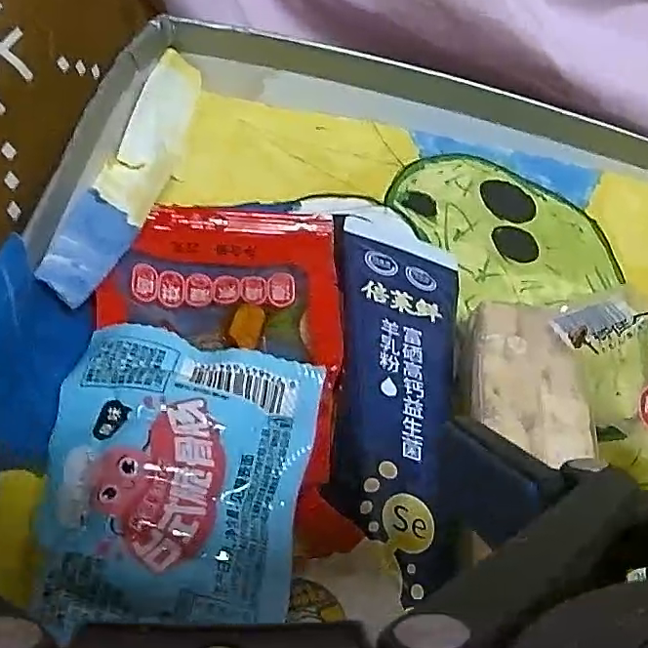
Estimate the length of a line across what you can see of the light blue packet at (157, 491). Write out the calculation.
Physical size ≈ 5.9 cm
Opposite edges: (48, 474), (293, 514)
Size in pixels = √((293 − 48)² + (514 − 474)²) = 248 px
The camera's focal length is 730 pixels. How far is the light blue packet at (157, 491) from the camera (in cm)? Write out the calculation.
Depth = focal length × physical size ÷ size in pixels = 730 × 5.9 ÷ 248 = 17.4 cm
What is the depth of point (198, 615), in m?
0.140
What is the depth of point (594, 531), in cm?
7.6
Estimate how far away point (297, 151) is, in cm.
28.6
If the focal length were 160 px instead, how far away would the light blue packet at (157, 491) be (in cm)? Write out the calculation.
Depth = focal length × physical size ÷ size in pixels = 160 × 5.9 ÷ 248 = 3.8 cm
